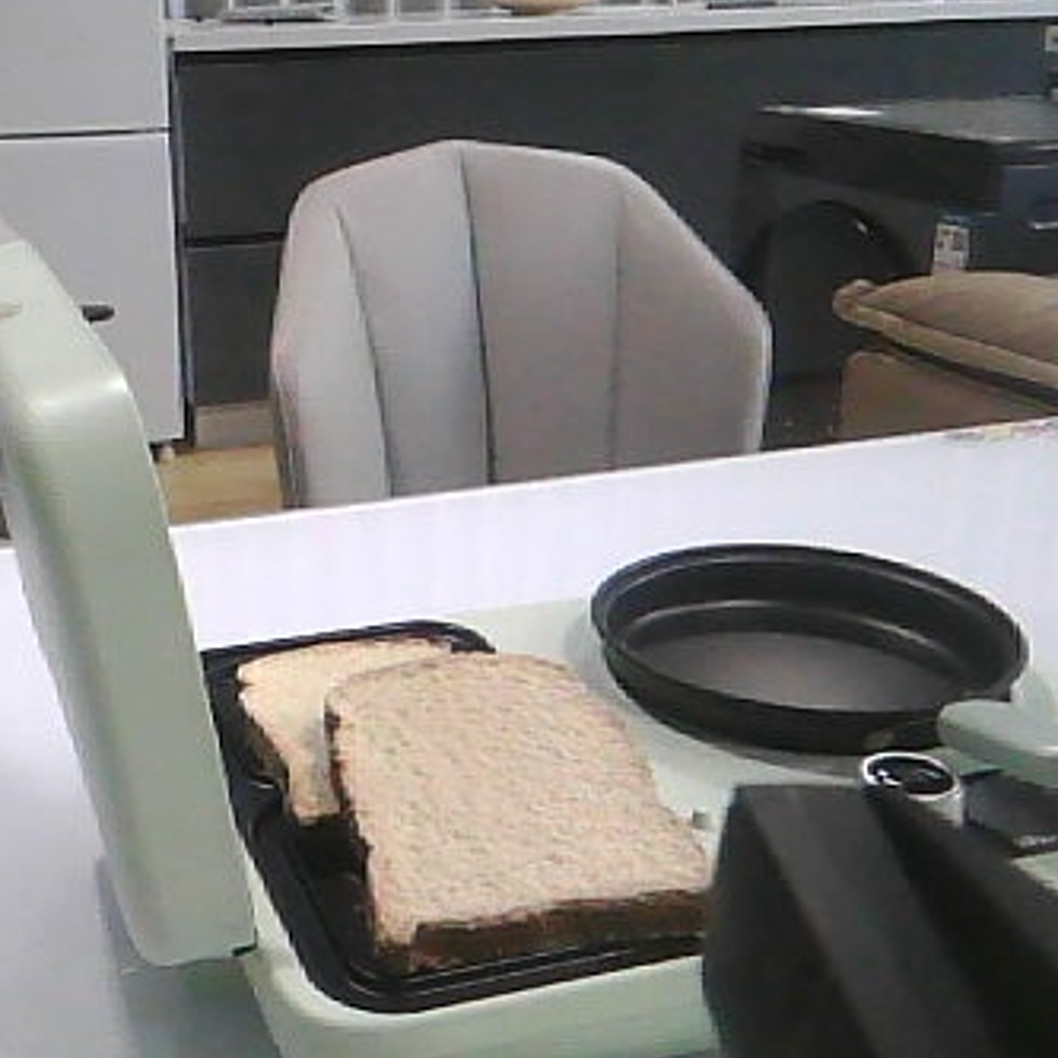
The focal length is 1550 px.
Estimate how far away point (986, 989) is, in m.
0.085
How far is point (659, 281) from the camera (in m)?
1.471
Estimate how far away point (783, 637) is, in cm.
67.1
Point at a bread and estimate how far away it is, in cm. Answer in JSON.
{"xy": [513, 827], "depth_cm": 48.1}
